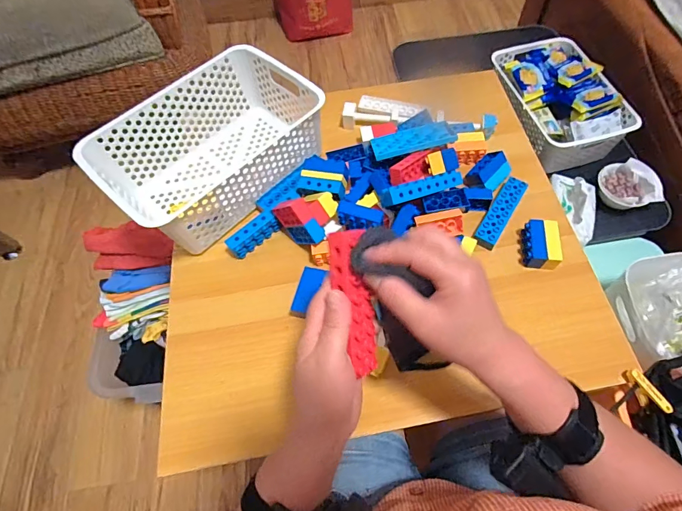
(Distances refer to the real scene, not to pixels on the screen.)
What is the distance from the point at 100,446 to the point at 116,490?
0.112 metres

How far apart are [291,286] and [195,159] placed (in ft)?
1.023

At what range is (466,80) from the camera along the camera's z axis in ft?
2.426

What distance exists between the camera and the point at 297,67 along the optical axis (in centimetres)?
152.6

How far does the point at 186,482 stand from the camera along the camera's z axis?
2.960 feet

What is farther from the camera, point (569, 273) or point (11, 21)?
point (11, 21)

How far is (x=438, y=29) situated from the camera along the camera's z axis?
5.592 feet

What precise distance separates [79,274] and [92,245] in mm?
463

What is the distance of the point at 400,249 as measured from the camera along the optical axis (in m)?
0.295

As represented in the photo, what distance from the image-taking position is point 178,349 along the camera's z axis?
1.711 ft

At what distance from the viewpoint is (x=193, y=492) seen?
890 millimetres

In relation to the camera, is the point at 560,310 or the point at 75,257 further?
the point at 75,257

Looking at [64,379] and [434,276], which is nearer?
[434,276]

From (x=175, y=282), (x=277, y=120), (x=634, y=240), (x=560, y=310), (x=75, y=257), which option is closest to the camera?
(x=560, y=310)

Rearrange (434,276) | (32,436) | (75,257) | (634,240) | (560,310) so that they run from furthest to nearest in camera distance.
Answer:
(75,257) → (32,436) → (634,240) → (560,310) → (434,276)

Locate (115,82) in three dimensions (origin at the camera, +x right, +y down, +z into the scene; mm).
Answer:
(-624, -484, 1129)

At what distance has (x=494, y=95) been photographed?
704 mm

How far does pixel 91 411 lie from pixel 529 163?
3.756 ft

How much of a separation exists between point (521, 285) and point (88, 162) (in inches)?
24.68

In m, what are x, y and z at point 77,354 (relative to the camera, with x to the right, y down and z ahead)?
(-0.692, 0.263, 1.081)

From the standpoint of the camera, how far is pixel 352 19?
5.626ft

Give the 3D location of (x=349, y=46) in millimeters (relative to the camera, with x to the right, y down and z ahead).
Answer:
(48, -908, 1657)

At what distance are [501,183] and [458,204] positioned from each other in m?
0.110
